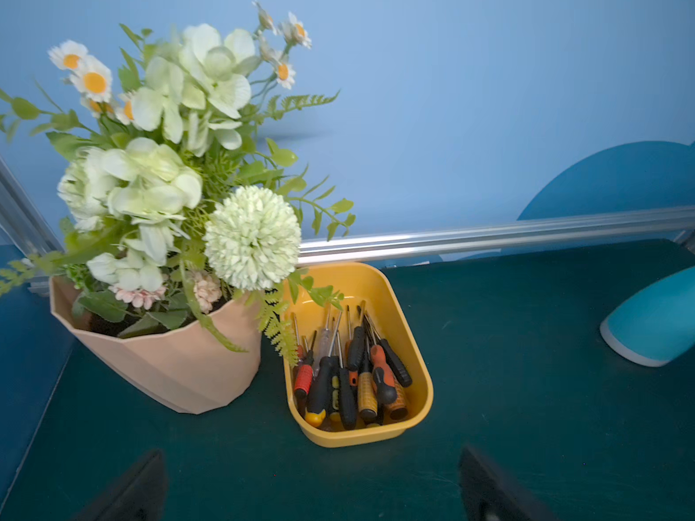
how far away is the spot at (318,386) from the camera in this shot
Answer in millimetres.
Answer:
Close to 333 mm.
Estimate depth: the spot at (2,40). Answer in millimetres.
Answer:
268 mm.
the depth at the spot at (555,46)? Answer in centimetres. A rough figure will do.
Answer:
I'd estimate 40 cm.
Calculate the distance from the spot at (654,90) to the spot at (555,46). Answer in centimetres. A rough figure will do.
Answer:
It's about 19 cm.
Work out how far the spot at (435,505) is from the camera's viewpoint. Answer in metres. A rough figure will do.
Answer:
I'd say 0.30 m.
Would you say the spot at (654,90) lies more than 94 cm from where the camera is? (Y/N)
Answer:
N
